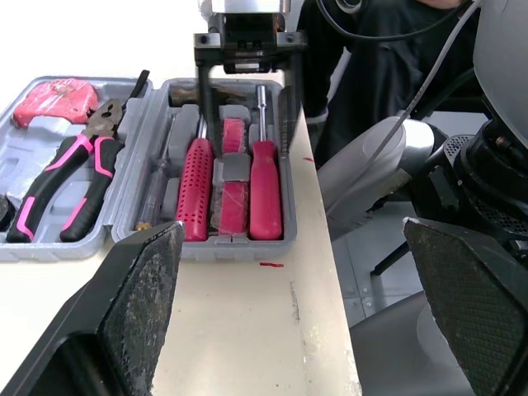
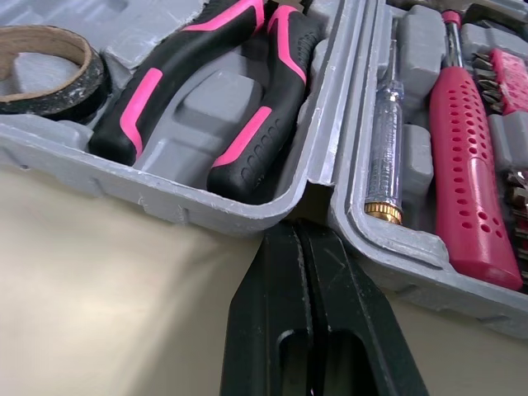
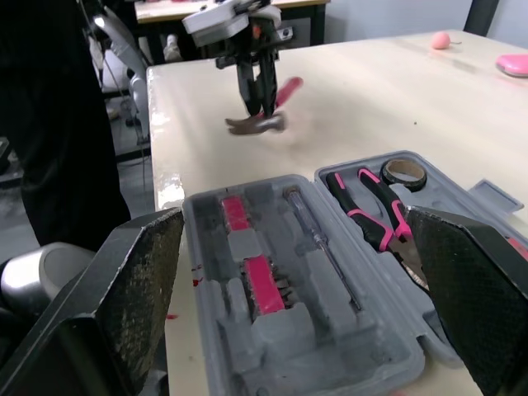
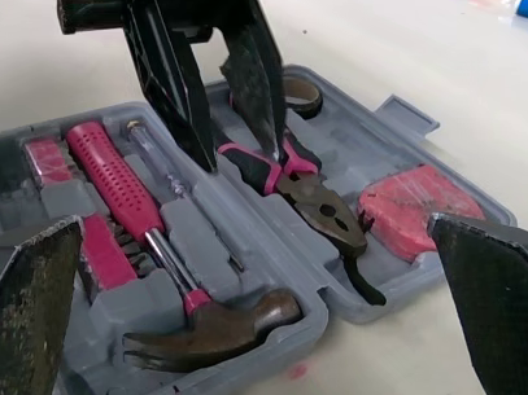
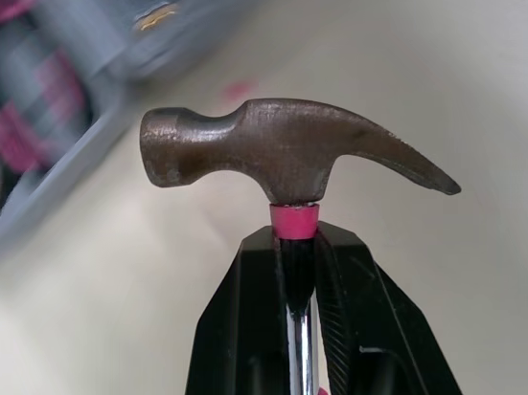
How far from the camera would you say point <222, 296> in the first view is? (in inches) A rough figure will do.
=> Estimated at 8 inches.
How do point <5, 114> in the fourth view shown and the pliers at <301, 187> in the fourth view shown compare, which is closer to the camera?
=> Looks like the pliers at <301, 187> in the fourth view shown.
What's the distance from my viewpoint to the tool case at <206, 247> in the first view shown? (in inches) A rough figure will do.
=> The depth is 8 inches.
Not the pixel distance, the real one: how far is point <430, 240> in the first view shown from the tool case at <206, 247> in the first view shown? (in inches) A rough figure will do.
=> roughly 5 inches
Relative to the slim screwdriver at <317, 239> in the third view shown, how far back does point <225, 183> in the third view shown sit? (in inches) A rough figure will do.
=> Looks like 3 inches.
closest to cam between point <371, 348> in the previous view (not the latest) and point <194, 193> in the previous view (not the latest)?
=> Point <371, 348> in the previous view (not the latest) is in front.
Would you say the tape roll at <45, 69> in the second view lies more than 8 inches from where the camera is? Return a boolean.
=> false
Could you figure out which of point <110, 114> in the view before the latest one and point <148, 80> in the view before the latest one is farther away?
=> I'd go with point <110, 114> in the view before the latest one.
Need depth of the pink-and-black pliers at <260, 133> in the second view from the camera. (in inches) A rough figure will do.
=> Around 3 inches.
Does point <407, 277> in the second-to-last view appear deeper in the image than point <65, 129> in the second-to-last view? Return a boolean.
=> false
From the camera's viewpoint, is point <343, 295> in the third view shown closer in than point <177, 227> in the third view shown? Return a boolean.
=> false
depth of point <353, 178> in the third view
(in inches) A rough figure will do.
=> It's roughly 12 inches from the lens.
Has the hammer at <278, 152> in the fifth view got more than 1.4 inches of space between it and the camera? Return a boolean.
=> true
